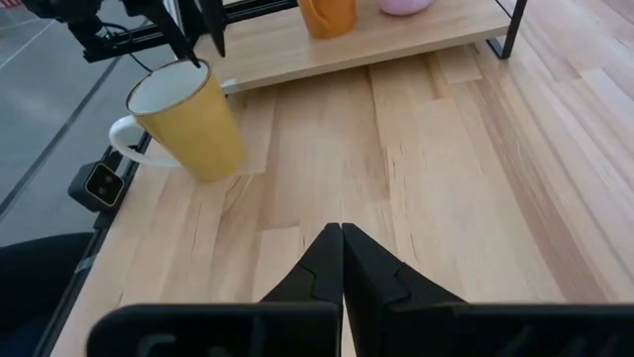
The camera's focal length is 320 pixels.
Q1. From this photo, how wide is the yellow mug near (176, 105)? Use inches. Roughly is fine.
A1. 5 in.

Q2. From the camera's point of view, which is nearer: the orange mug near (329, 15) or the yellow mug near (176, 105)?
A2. The yellow mug.

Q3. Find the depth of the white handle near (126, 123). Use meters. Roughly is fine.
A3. 0.34 m.

